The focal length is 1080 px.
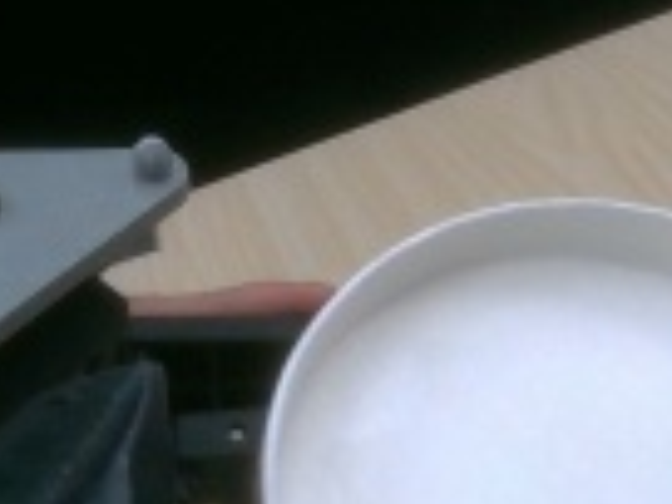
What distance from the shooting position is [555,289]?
12.3 centimetres

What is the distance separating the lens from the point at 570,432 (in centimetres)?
10.6

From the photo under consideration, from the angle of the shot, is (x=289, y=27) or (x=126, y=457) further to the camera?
(x=289, y=27)

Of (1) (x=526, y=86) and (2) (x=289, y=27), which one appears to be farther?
(2) (x=289, y=27)

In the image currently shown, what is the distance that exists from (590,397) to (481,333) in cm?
1.4

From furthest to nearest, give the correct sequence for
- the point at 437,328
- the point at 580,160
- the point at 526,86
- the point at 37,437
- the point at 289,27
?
1. the point at 289,27
2. the point at 526,86
3. the point at 580,160
4. the point at 437,328
5. the point at 37,437

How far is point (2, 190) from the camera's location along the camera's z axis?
0.533ft

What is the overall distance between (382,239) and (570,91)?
4.92 inches

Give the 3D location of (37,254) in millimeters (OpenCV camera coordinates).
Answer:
(-41, 1, 157)

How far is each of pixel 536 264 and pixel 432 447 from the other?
0.033 meters

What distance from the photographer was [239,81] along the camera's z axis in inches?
33.75

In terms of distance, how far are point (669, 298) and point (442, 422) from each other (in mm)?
36

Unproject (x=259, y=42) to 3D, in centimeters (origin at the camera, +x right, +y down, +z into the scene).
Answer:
(-5.5, -15.8, 84.7)

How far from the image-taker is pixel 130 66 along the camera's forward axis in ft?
2.710

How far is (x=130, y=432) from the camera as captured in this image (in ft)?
0.293

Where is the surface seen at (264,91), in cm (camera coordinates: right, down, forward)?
(-5.3, -12.4, 86.7)

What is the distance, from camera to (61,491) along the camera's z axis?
76mm

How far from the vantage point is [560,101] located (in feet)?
1.601

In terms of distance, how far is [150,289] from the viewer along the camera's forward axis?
0.448 metres

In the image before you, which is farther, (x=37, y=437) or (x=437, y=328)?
(x=437, y=328)

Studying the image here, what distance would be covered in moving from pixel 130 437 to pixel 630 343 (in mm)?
57

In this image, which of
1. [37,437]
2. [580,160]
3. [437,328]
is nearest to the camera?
[37,437]
